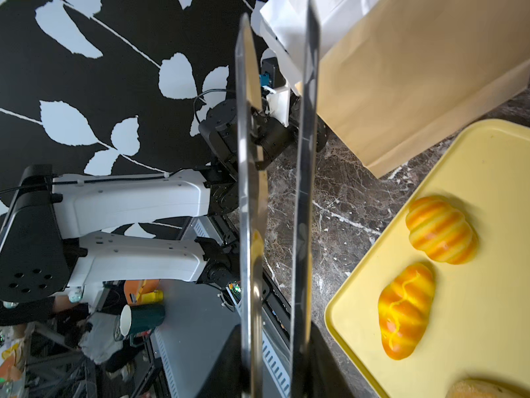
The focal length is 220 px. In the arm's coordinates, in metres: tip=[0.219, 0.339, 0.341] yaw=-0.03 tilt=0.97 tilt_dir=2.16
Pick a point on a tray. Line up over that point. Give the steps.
Tray: pixel (510, 328)
Going straight down, the gripper lands at: (408, 293)
Error right in the picture ≈ 0.095 m
Error up in the picture ≈ -0.032 m
Picture right, in the arm's axes = (cos(yaw), sin(yaw)) = (cos(-0.03), sin(-0.03)) = (1.000, -0.030)
Picture up, in the arm's axes = (-sin(yaw), cos(yaw)) = (0.030, 1.000)
Move = error right × picture right + error up × picture up = 0.095 × (1.000, -0.030) + (-0.032) × (0.030, 1.000) = (0.094, -0.035) m
Target = tip + move = (0.219, 0.339) + (0.094, -0.035) = (0.313, 0.304) m
Length of the move = √(0.094² + (-0.035)²) = 0.100 m
Lined up before moving (within 0.02 m)? 0.100 ≥ 0.02, so no
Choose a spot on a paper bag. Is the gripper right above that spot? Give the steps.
Paper bag: pixel (430, 61)
Going straight down, the gripper lands at: (408, 293)
Error right in the picture ≈ 0.072 m
Error up in the picture ≈ 0.207 m
Picture right, in the arm's axes = (cos(yaw), sin(yaw)) = (cos(-0.03), sin(-0.03)) = (1.000, -0.030)
Picture up, in the arm's axes = (-sin(yaw), cos(yaw)) = (0.030, 1.000)
Move = error right × picture right + error up × picture up = 0.072 × (1.000, -0.030) + 0.207 × (0.030, 1.000) = (0.078, 0.205) m
Target = tip + move = (0.219, 0.339) + (0.078, 0.205) = (0.297, 0.544) m
Length of the move = √(0.078² + 0.205²) = 0.219 m
Lined up (within 0.02 m)? 0.219 ≥ 0.02, so no
